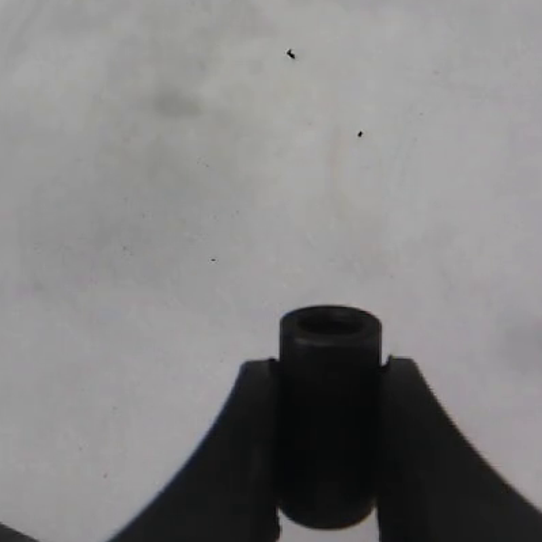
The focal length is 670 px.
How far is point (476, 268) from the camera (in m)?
0.355
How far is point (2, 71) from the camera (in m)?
0.424
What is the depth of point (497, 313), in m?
0.347
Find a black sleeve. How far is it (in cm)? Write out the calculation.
Pixel: (329, 428)
Edge pixels: (329, 306), (329, 529)
Size in pixels = 529 - 306 = 223 px
Actual size ≈ 3.6 cm
Distance from the camera = focal length * actual size / size in pixels = 670 * 3.6 / 223 = 10.8 cm
